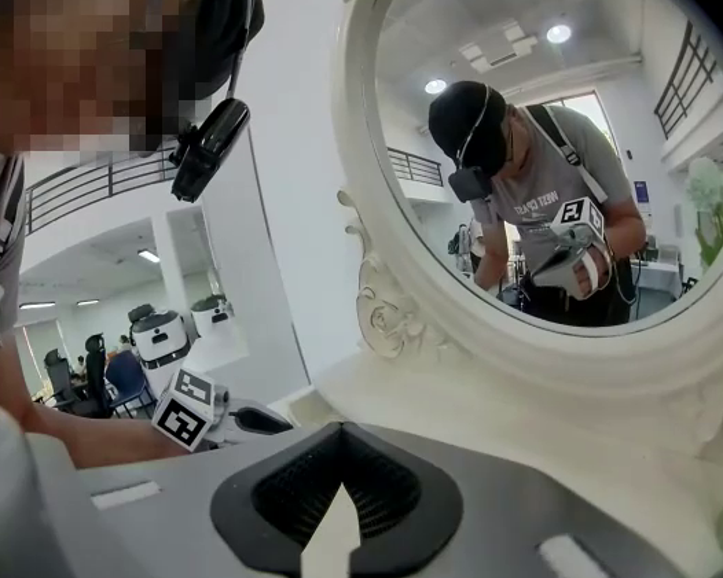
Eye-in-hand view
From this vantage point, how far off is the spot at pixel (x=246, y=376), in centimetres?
86.1 centimetres.
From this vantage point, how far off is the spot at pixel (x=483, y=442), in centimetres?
18.3 centimetres.
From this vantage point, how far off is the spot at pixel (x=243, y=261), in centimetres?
87.0 centimetres.
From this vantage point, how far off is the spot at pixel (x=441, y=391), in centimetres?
27.9 centimetres.
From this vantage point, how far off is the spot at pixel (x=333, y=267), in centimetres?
53.9 centimetres.
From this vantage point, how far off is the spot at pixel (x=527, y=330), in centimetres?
19.0 centimetres.
